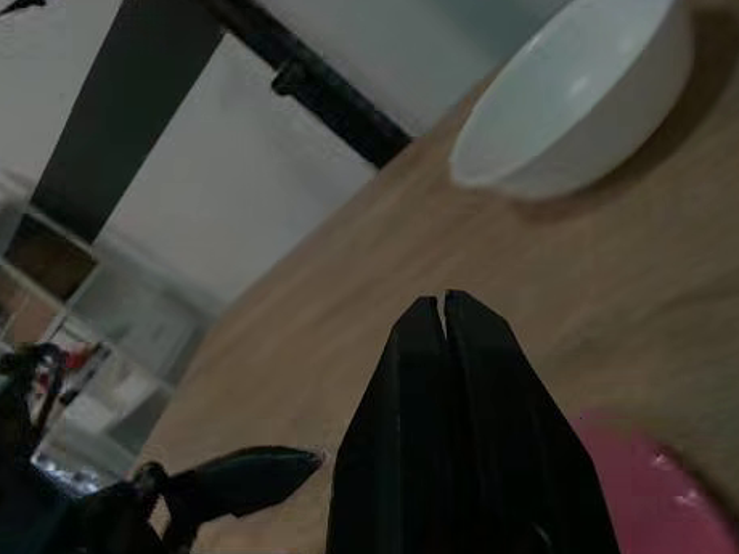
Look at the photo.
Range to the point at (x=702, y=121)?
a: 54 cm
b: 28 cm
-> b
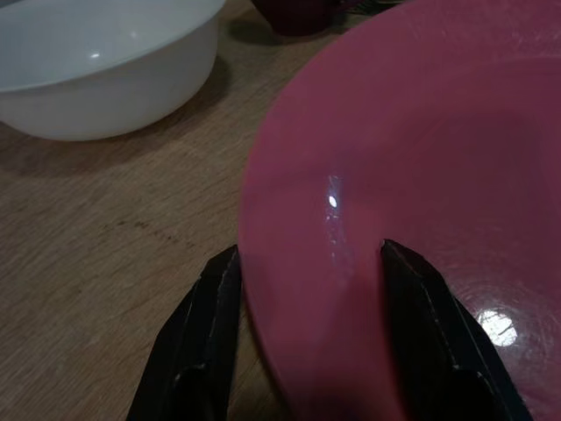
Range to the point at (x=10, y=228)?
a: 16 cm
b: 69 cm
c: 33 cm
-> a
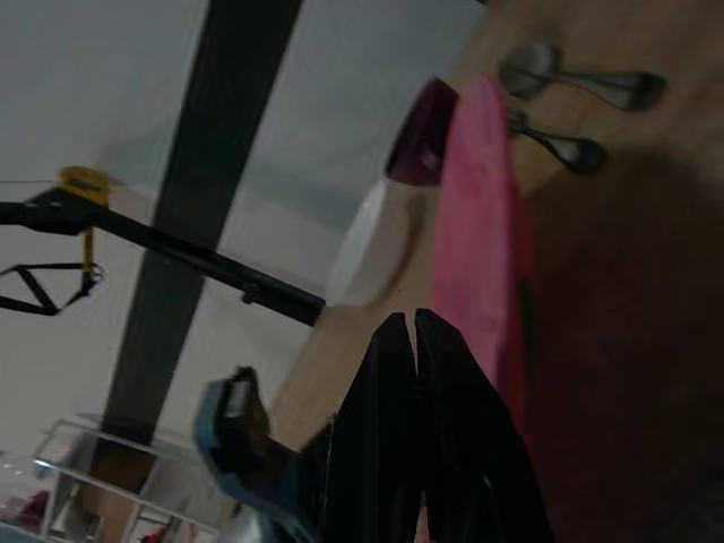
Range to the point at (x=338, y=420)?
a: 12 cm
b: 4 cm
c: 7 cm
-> c
